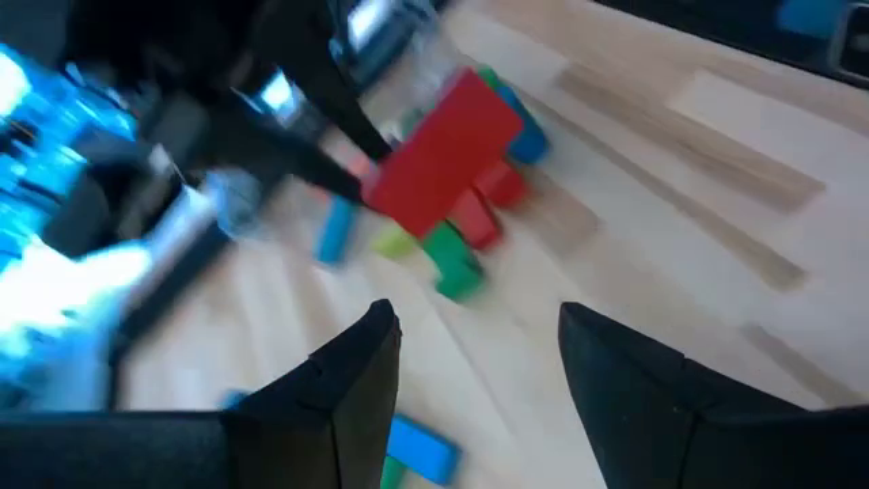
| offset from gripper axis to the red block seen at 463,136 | 0.0 inches to the left / 1.5 inches up |
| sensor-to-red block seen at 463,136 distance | 6.5 inches |
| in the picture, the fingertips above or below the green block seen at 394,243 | below |
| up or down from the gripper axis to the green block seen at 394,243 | down |
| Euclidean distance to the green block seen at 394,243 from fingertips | 11.0 inches |
